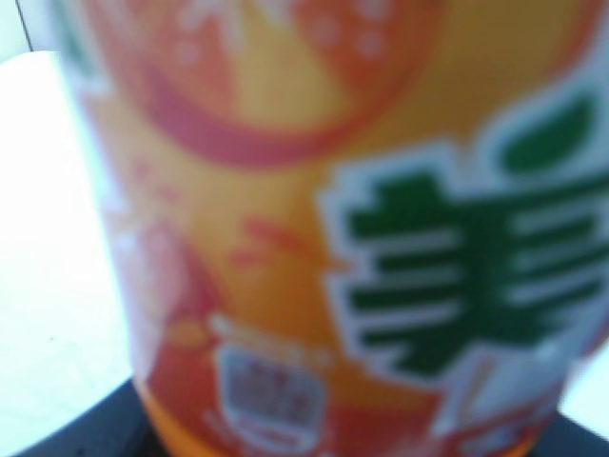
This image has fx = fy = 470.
How far is pixel (29, 194) from me, looking through this camera?
13.5 inches
whats closer to the camera pixel (107, 299) or pixel (6, 24)
Pixel (107, 299)
Depth reading at pixel (61, 250)?
11.5 inches
Depth ordering question: pixel (48, 283) in front of pixel (29, 386) relative to the camera? Answer yes or no.
No
From this vantage point, how far off is pixel (71, 310)?
9.9 inches
how far between pixel (71, 310) and pixel (61, 250)
2.2 inches
